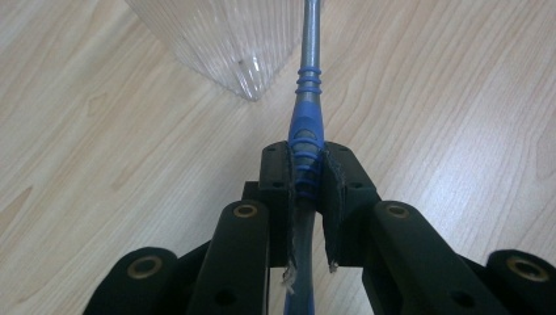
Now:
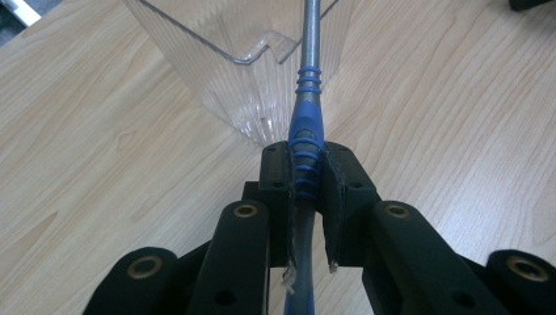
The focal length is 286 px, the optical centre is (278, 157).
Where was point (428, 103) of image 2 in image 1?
[424, 37]
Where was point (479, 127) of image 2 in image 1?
[480, 60]
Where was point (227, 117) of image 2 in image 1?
[204, 68]
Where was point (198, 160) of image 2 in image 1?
[178, 119]
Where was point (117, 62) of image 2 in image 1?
[76, 17]
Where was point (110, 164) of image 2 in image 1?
[83, 131]
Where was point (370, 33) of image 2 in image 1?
out of view
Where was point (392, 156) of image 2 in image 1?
[387, 99]
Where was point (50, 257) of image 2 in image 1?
[31, 233]
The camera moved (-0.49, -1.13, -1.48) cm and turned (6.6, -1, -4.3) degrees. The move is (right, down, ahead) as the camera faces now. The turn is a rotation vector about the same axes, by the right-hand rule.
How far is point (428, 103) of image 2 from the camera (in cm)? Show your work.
Match in image 1: (424, 37)
Lens distortion: small
With the camera's turn undone = (424, 37) rotated by (-6.6, 1, 4.3) degrees = (432, 84)
Disparity in y = 84 - 103 = -19 px
Pixels from centre = 84 - 157 = -73 px
Depth = (focal length * move down - pixels from centre * move ahead) / disparity = (286 * (-1.13) - (-73) * (-1.48)) / (-19) = (-323.18 - 108.04) / (-19) = -431.22 / (-19) = 22.7 cm
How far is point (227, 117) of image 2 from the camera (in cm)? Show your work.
Match in image 1: (204, 68)
Lens distortion: small
With the camera's turn undone = (204, 68) rotated by (-6.6, 1, 4.3) degrees = (217, 98)
Disparity in y = 98 - 117 = -19 px
Pixels from centre = 98 - 157 = -59 px
Depth = (focal length * move down - pixels from centre * move ahead) / disparity = (286 * (-1.13) - (-59) * (-1.48)) / (-19) = (-323.18 - 87.32) / (-19) = -410.5 / (-19) = 21.6 cm
